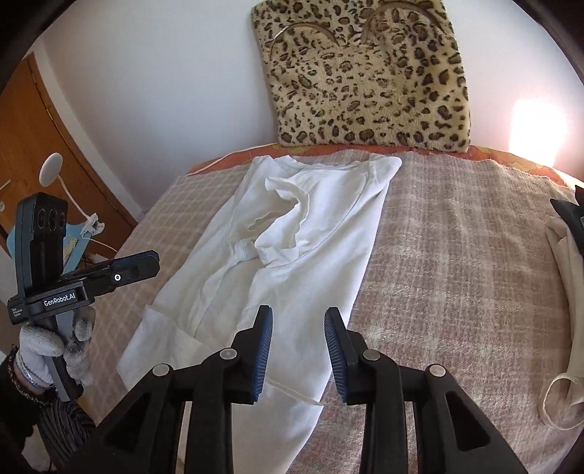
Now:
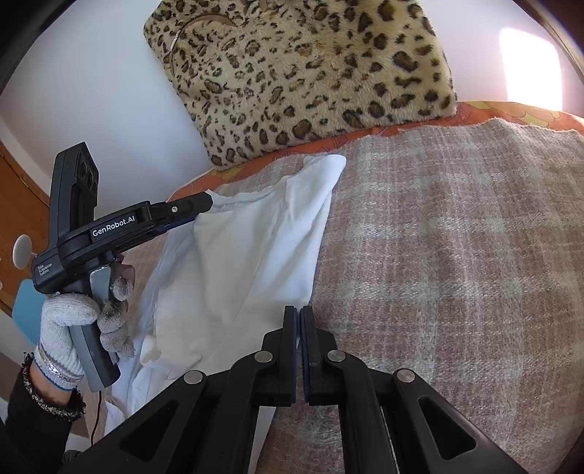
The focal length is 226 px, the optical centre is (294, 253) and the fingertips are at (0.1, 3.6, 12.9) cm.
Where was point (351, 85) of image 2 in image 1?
[407, 116]
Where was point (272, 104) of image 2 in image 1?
[349, 111]
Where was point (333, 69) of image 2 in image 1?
[398, 102]
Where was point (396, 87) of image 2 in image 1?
[435, 127]
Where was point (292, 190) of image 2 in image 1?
[374, 167]
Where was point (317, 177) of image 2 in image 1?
[388, 165]
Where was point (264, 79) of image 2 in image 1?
[347, 91]
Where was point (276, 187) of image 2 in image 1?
[353, 166]
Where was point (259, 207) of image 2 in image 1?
[342, 172]
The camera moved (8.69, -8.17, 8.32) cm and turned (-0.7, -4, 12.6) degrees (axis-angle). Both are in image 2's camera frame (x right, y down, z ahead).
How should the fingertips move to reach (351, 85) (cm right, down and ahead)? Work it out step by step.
Match in image 1: (407, 116)
Lens distortion: too large to triangulate
Estimated depth: about 17.8 cm
Right of the camera: about 5.8 cm
Down from the camera: about -17.2 cm
From the fingertips = (right, down, depth) - fingertips = (5.8, -17.2, 17.8) - (0.1, 3.6, 12.9) = (5.7, -20.8, 4.9) cm
Is that point where the fingertips would close? no
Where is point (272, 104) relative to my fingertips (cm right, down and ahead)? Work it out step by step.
Match in image 1: (349, 111)
Lens distortion: too large to triangulate
Estimated depth: about 23.2 cm
Right of the camera: about -2.7 cm
Down from the camera: about -18.2 cm
From the fingertips = (right, down, depth) - fingertips = (-2.7, -18.2, 23.2) - (0.1, 3.6, 12.9) = (-2.8, -21.8, 10.3) cm
Is that point where the fingertips would close? no
